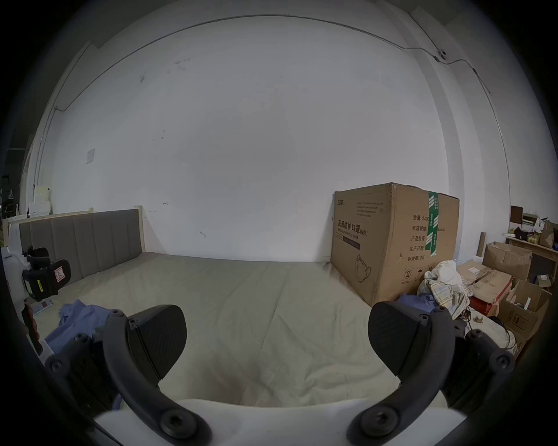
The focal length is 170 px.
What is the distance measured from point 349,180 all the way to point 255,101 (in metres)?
0.913

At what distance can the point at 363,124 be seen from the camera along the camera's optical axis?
1.044 m

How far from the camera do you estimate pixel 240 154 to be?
1.057 metres

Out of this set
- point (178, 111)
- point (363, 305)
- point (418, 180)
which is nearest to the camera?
point (363, 305)

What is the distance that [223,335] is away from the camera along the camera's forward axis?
0.406 m

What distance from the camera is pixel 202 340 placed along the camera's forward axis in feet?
1.200

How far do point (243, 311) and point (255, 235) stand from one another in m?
0.632

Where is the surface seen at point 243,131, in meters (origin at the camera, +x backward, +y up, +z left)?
(-1.036, 0.654, 0.251)

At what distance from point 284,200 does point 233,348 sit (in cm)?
91.4

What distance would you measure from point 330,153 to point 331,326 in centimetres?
105.2

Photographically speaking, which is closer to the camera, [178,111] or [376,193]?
[376,193]

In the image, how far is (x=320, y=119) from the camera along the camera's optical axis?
1037 millimetres

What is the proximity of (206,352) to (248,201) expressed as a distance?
36.11 inches

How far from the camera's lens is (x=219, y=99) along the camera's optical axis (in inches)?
39.03

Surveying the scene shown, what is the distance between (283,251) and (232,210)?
45.5 centimetres

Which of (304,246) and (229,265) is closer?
(229,265)

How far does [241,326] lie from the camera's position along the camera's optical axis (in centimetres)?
46.1

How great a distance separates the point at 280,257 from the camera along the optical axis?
1151mm

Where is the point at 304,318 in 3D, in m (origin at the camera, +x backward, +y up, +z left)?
(-0.518, -0.334, -0.088)

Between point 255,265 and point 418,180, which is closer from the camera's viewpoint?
point 255,265

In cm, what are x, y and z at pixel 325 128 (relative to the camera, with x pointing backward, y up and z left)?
(-104.7, 69.6, -33.8)

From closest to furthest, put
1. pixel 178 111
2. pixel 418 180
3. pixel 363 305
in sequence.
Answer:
pixel 363 305
pixel 178 111
pixel 418 180

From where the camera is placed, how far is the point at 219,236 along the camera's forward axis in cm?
111.7
